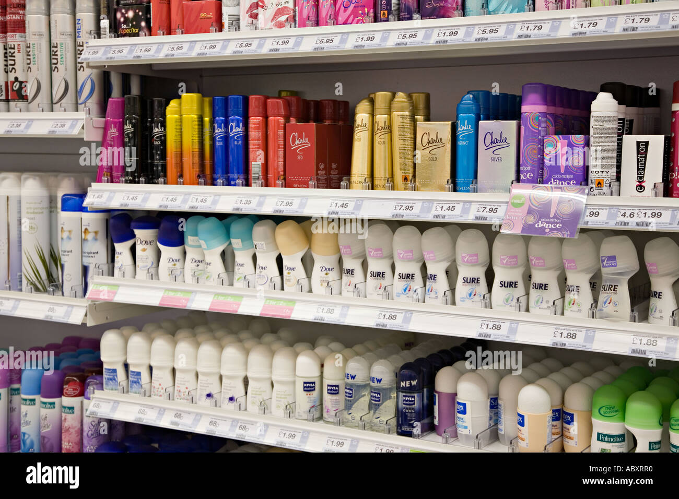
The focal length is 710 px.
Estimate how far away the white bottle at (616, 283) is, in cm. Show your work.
Opposite edges: (620, 235), (616, 320)
Physical size: about 19.9 cm
Size in the image = sqrt((620 - 616)^2 + (320 - 235)^2) = 85 px
Depth = focal length * physical size / size in the image = 710 * 19.9 / 85 = 166.2 cm
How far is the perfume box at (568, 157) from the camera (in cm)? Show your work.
Opposite edges: (565, 135), (565, 185)
Physical size: about 11.5 cm
Size in the image = 185 - 135 = 50 px
Depth = focal length * physical size / size in the image = 710 * 11.5 / 50 = 163.3 cm
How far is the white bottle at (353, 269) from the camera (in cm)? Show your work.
Opposite edges: (351, 233), (355, 297)
Physical size: about 17.8 cm
Size in the image = sqrt((355 - 351)^2 + (297 - 233)^2) = 64 px
Depth = focal length * physical size / size in the image = 710 * 17.8 / 64 = 197.5 cm
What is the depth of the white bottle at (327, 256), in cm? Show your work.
Opposite edges: (325, 218), (326, 295)
Physical size: about 21.6 cm
Size in the image = sqrt((326 - 325)^2 + (295 - 218)^2) = 77 px
Depth = focal length * physical size / size in the image = 710 * 21.6 / 77 = 199.2 cm
